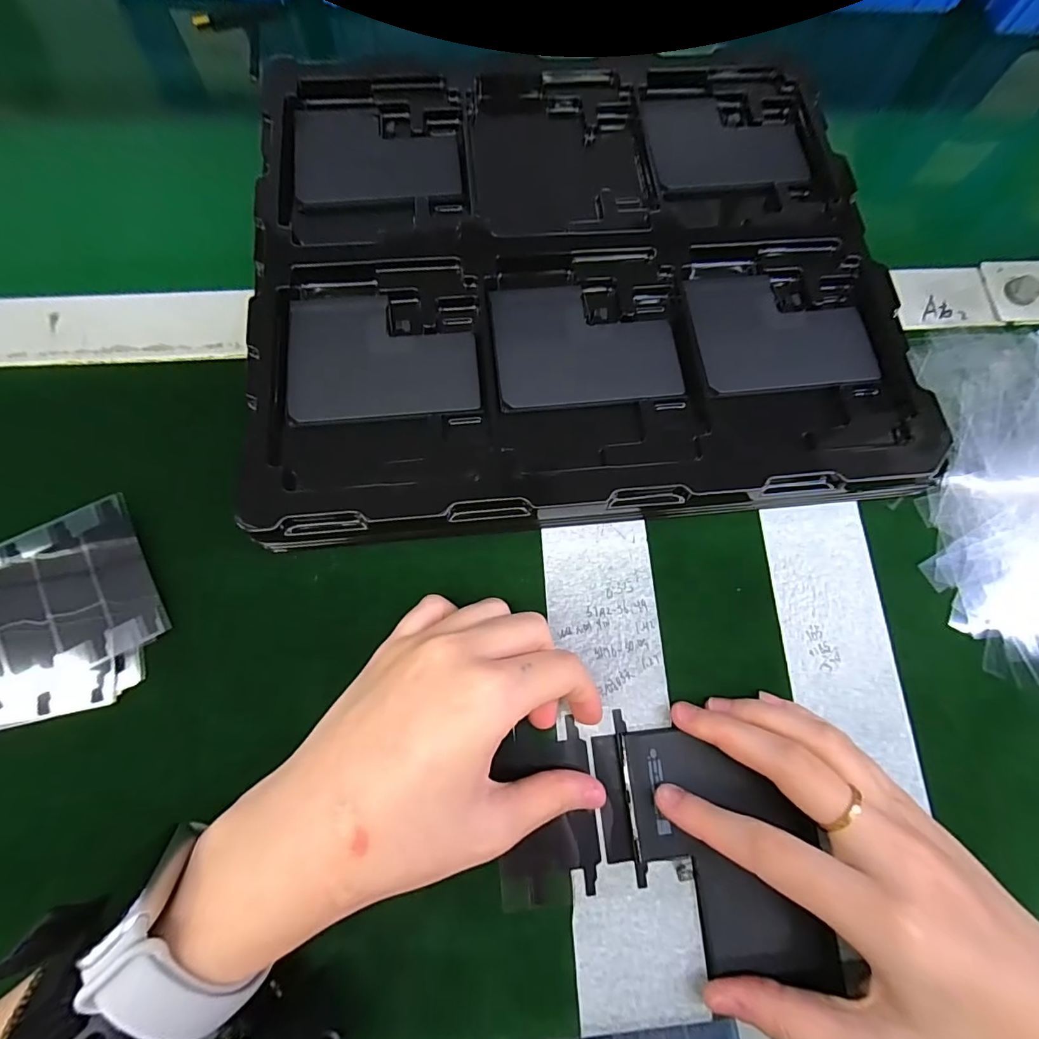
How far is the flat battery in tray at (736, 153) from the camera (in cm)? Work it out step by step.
Edge pixels: (647, 147), (799, 139)
Actual size ~ 9.1 cm
Size in pixels = sqrt((799 - 647)**2 + (147 - 139)**2) = 152 px
Focal length ~ 490 px
Distance = focal length * actual size / size in pixels = 490 * 9.1 / 152 = 29.3 cm
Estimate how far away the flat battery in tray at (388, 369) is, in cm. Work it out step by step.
Edge pixels: (286, 363), (475, 348)
Actual size ~ 9.3 cm
Size in pixels = sqrt((475 - 286)**2 + (363 - 348)**2) = 190 px
Distance = focal length * actual size / size in pixels = 490 * 9.3 / 190 = 24.0 cm
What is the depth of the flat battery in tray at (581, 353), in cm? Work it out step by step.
Edge pixels: (495, 352), (673, 337)
Actual size ~ 9.0 cm
Size in pixels = sqrt((673 - 495)**2 + (352 - 337)**2) = 179 px
Distance = focal length * actual size / size in pixels = 490 * 9.0 / 179 = 24.6 cm
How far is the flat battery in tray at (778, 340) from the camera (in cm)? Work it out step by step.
Edge pixels: (696, 341), (864, 326)
Actual size ~ 8.7 cm
Size in pixels = sqrt((864 - 696)**2 + (341 - 326)**2) = 169 px
Distance = focal length * actual size / size in pixels = 490 * 8.7 / 169 = 25.2 cm
